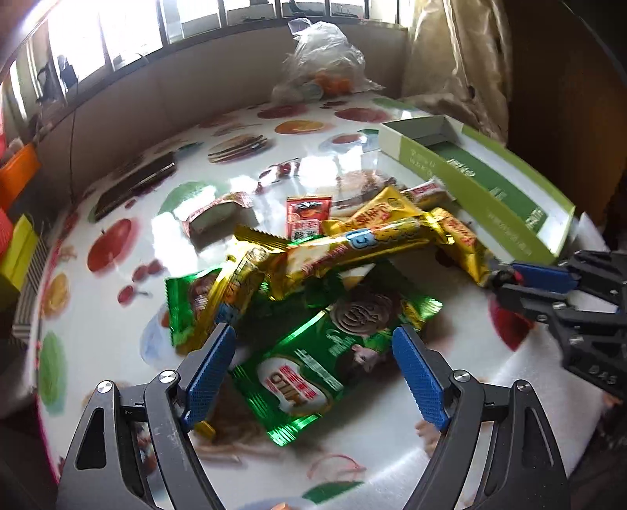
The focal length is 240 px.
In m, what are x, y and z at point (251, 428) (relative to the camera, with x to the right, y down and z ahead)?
(-0.035, 0.096, 0.114)

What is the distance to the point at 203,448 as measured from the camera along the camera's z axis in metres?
0.104

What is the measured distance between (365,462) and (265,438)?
5.8 centimetres

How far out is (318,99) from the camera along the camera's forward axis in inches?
16.93

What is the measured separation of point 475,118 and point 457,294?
693 millimetres

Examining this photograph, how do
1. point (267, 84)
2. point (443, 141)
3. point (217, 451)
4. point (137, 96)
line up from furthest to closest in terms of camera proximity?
point (267, 84)
point (137, 96)
point (443, 141)
point (217, 451)

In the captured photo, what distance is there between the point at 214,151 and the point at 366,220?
0.276 meters

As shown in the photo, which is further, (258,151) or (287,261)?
(258,151)

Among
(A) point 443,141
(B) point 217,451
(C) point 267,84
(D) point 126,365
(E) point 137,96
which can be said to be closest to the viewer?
(B) point 217,451

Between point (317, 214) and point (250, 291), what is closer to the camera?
point (250, 291)

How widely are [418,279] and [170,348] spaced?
187mm

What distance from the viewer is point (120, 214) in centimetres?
25.1

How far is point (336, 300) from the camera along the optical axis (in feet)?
0.462

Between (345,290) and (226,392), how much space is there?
0.328 ft

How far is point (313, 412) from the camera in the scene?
0.111 m

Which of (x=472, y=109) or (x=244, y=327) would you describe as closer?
(x=244, y=327)

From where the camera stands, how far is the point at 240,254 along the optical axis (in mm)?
138

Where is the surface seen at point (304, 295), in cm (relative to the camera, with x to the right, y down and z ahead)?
(-0.5, 2.0, 15.2)

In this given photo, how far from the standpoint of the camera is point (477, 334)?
13.4cm

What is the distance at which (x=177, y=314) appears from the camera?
0.151 meters

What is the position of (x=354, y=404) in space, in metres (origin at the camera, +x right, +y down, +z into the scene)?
(0.024, 0.080, 0.119)

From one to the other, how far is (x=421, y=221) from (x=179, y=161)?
0.356 m

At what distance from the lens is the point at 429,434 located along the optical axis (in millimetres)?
102
